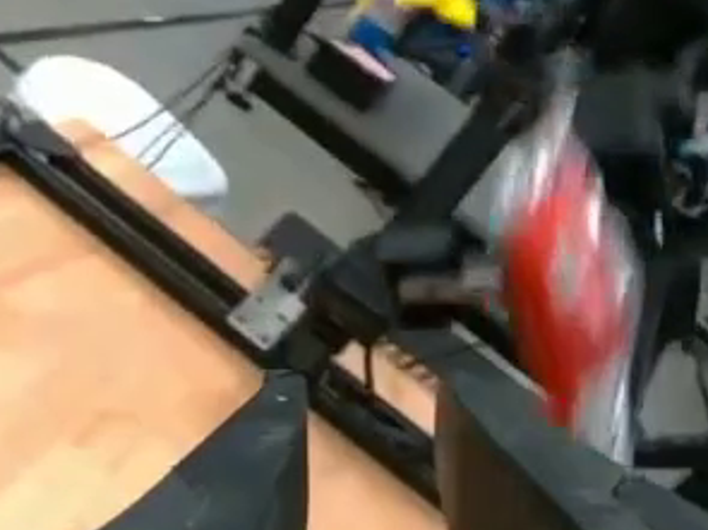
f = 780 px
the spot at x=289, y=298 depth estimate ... 824 mm
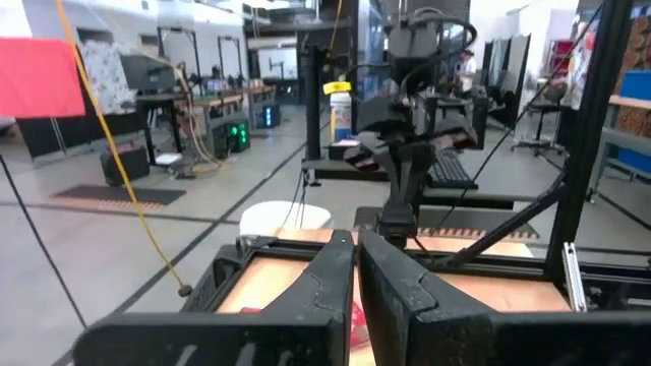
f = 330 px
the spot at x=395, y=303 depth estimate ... 65 mm
